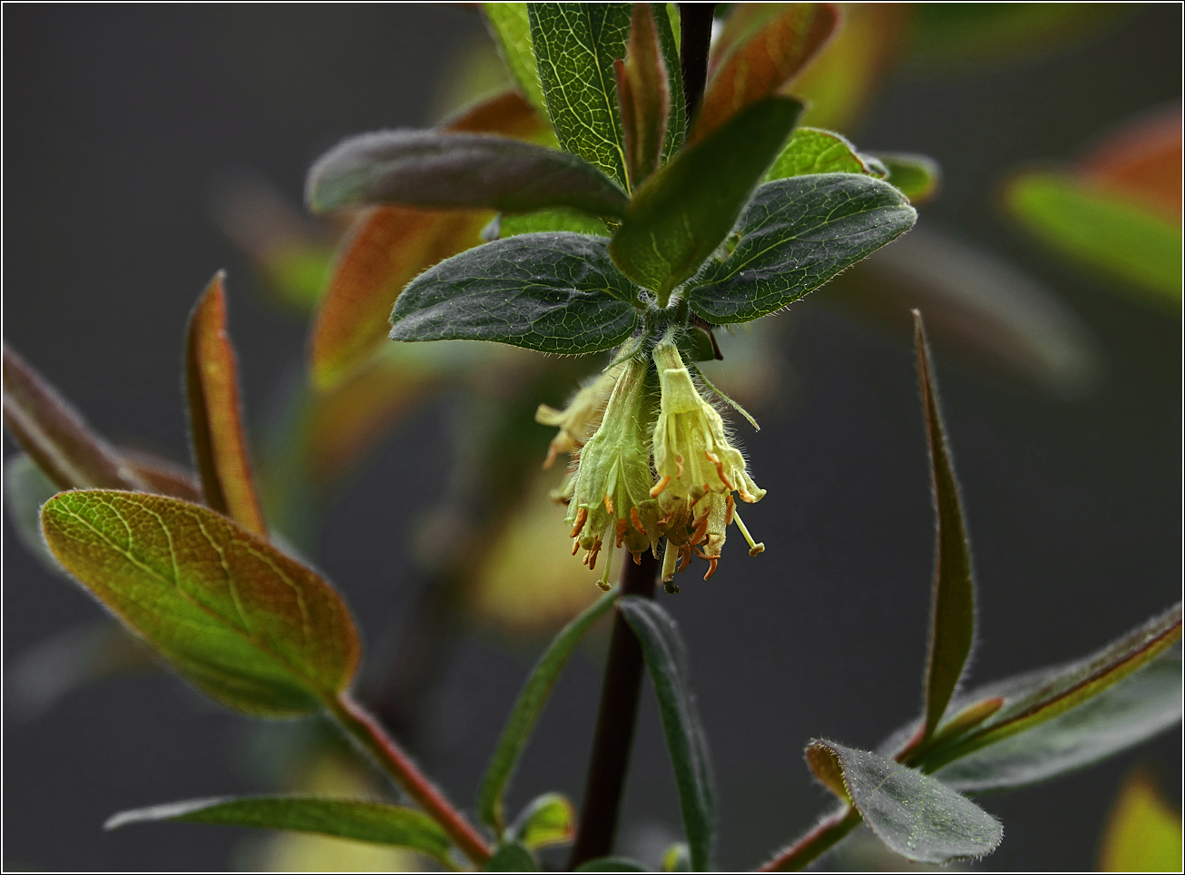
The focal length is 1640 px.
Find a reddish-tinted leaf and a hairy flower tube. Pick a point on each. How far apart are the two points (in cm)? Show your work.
Reddish-tinted leaf: at (208, 599), depth ≈ 10.9 cm
Hairy flower tube: at (696, 472), depth ≈ 9.3 cm
Difference in the image plane ≈ 3.3 cm
Depth difference = 10.9 − 9.3 = 1.6 cm
Straight-line distance = √(difference in the image plane² + depth difference²) = √(3.3² + 1.6²) = 3.7 cm
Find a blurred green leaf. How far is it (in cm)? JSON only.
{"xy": [945, 556], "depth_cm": 10.4}
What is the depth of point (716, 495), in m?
0.094
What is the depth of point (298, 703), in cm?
11.7
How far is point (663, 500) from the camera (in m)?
0.093
